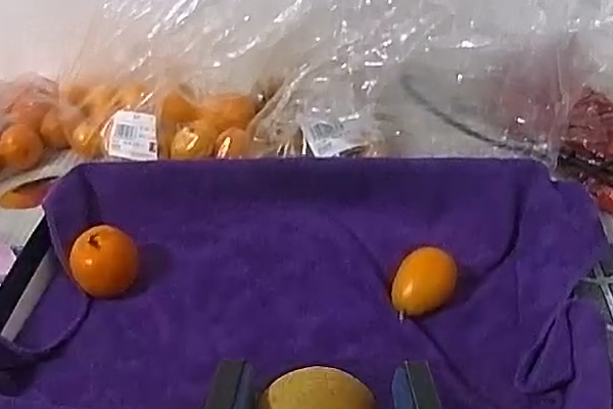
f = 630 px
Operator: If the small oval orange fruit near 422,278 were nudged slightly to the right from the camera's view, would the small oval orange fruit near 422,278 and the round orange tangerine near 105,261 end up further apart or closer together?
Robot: further apart
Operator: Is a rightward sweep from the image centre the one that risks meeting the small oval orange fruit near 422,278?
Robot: yes
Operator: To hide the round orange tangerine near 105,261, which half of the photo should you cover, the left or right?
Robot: left
